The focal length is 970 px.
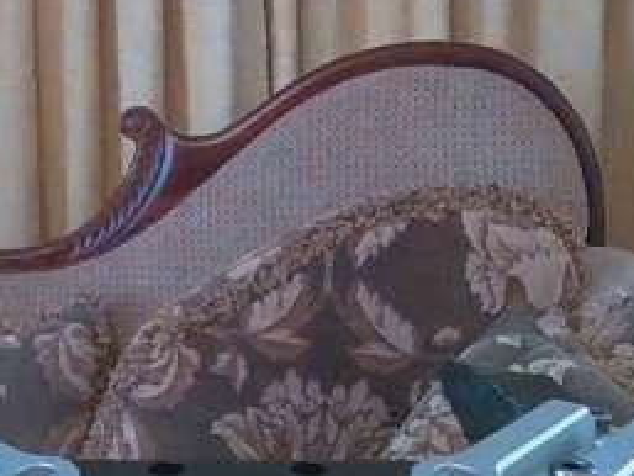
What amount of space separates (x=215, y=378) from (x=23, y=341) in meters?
0.344

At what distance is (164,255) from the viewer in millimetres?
1714

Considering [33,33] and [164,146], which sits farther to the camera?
[33,33]

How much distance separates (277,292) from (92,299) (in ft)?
1.134

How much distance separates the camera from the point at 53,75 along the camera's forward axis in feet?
7.282

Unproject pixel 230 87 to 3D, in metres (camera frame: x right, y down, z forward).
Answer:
(-0.200, -0.345, 2.191)

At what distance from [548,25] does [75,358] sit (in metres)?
1.366

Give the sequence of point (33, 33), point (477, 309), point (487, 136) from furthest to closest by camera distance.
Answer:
point (33, 33), point (487, 136), point (477, 309)

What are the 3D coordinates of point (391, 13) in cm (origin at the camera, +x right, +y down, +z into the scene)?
(16.9, -52.8, 227.9)

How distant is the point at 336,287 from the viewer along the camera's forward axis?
1495mm

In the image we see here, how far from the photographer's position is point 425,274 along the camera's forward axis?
4.878 feet

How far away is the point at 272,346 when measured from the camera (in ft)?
4.875

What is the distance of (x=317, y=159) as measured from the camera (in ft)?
5.581

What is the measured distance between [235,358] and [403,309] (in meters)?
0.261

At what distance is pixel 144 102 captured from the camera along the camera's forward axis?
2186 mm

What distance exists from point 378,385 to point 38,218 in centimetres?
113.4

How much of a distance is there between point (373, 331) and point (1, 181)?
1.167 meters

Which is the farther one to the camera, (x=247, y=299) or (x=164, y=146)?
(x=164, y=146)

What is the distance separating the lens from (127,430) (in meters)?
1.482

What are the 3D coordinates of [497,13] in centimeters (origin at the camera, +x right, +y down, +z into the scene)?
(40.9, -52.1, 227.8)

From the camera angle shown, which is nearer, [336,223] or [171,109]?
[336,223]

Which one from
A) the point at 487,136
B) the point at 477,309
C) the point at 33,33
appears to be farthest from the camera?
the point at 33,33

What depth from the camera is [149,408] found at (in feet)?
4.855
